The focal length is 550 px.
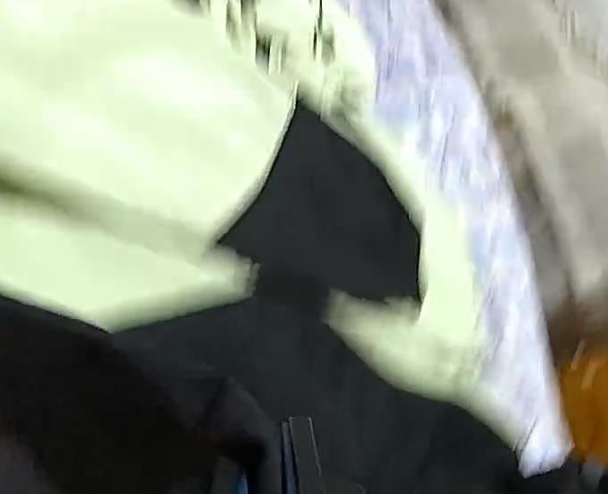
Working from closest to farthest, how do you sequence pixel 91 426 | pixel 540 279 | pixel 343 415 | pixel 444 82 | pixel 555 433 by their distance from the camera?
pixel 91 426
pixel 343 415
pixel 555 433
pixel 444 82
pixel 540 279

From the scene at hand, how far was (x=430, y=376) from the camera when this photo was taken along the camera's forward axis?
0.457 metres

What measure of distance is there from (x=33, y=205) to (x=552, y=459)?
0.651m

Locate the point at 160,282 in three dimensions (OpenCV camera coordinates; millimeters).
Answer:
(-76, 19, 286)

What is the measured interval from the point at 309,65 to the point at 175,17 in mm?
173

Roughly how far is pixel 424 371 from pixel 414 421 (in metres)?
0.071

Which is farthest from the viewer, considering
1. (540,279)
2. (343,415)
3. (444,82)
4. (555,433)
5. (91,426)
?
(540,279)

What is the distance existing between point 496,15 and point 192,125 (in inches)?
62.75

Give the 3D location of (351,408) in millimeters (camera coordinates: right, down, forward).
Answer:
(33, 107, 358)

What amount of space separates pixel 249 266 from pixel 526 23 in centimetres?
157.4

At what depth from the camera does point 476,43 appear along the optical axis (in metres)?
1.605

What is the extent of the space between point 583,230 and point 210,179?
1152mm

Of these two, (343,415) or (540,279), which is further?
(540,279)

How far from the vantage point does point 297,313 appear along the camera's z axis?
36.3 cm

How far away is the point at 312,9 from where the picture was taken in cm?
59.5

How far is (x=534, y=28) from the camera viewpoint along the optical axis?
1512 millimetres

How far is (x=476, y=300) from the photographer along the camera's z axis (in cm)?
61.1

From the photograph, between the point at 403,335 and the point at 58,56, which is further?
the point at 403,335

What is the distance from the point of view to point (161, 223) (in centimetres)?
30.1

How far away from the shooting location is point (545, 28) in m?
1.500

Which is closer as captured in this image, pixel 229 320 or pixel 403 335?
pixel 229 320

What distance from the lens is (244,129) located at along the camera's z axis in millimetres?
395

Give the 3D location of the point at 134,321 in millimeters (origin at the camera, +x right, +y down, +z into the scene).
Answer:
(-84, 36, 261)
